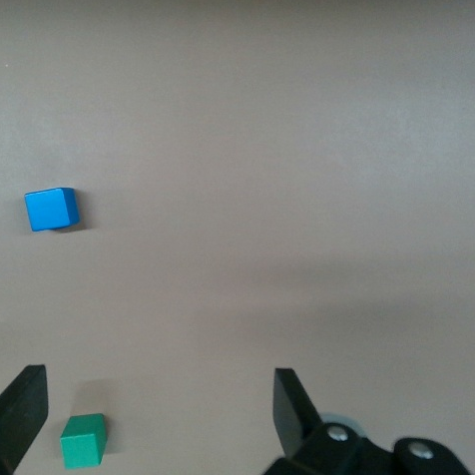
### The bright blue matte cube @ <51, 208> less wide than 4.7 centimeters? True or false?
False.

### What's the depth to the bright blue matte cube @ <51, 208>?
48.3 centimeters.

